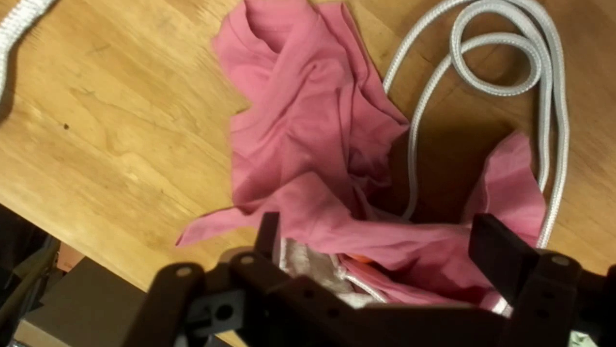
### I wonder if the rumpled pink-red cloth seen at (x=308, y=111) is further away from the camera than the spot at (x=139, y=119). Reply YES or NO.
NO

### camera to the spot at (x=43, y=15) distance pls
The camera is 0.267 meters from the spot at (x=43, y=15).

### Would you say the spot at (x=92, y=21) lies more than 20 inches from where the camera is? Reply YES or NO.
NO

